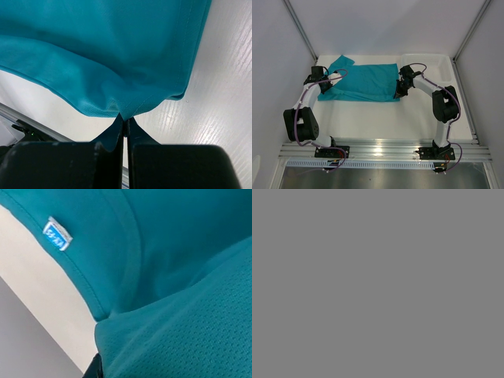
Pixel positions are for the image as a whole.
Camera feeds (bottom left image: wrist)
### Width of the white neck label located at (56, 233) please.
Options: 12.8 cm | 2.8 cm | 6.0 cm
2.8 cm

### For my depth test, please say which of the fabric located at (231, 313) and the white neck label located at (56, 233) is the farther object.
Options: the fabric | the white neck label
the white neck label

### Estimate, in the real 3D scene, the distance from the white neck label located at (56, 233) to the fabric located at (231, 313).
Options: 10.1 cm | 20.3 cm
20.3 cm

